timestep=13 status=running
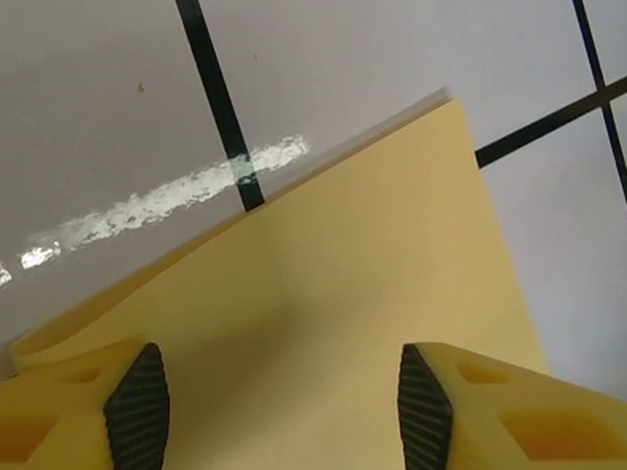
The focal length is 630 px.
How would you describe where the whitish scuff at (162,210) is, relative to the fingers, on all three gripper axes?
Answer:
1.8 cm left, 1.9 cm up and 1.4 cm forward, relative to the hand.
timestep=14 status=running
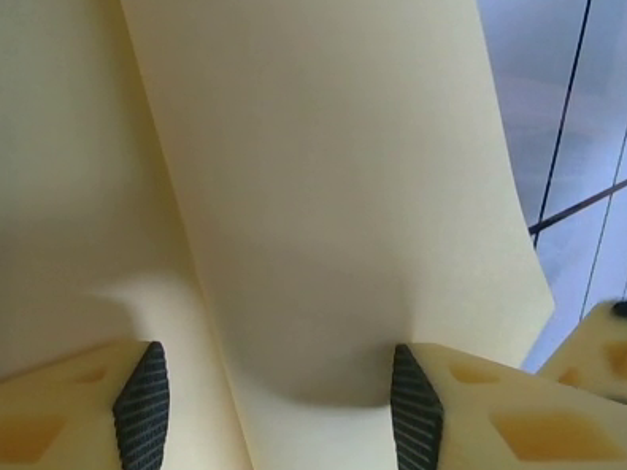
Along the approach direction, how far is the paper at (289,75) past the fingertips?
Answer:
Roughly 1.6 cm.
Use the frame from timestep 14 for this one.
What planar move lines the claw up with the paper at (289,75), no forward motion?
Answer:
Jog 0.1 cm right and 4.1 cm up.
